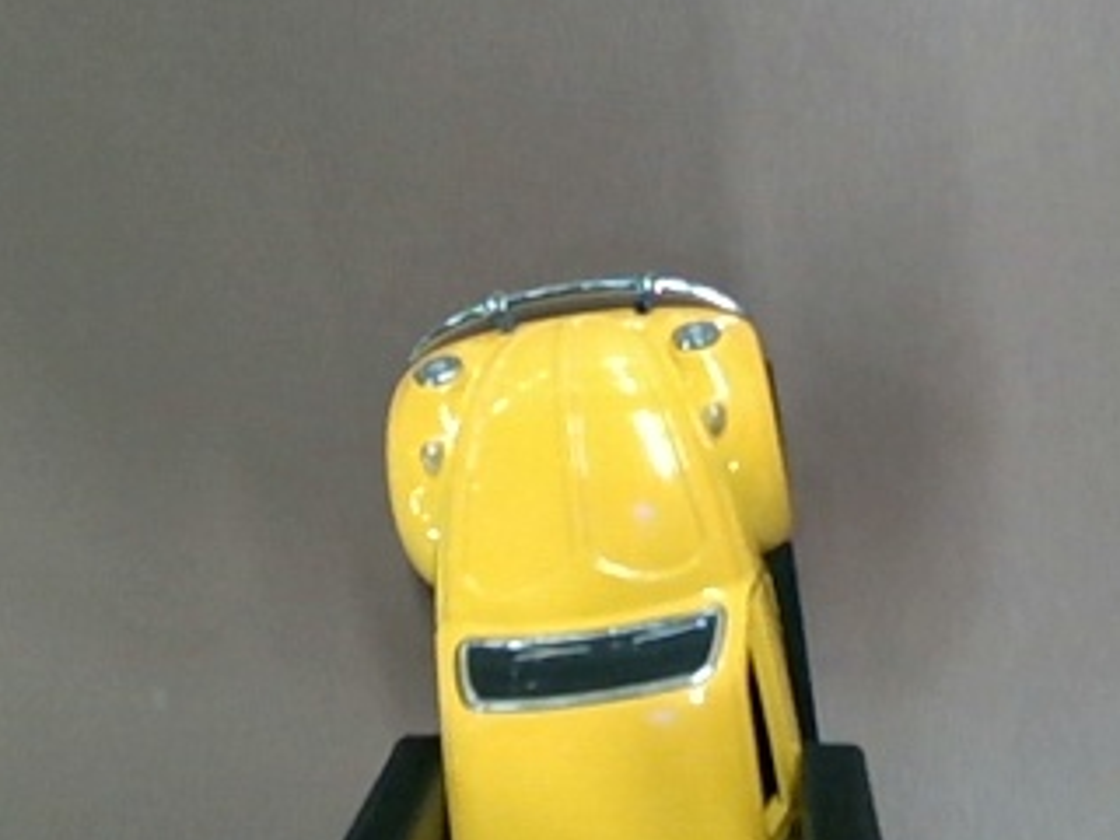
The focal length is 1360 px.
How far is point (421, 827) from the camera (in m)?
0.139
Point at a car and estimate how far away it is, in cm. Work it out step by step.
Position in the image: (582, 446)
Opposite edges: (441, 747), (794, 700)
Apparent size = √((794 − 441)² + (747 − 700)²) = 356 px
Actual size ≈ 3.9 cm
Distance = focal length × actual size ÷ apparent size = 1360 × 3.9 ÷ 356 = 14.9 cm
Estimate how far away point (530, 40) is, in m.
0.175
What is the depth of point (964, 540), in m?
0.177
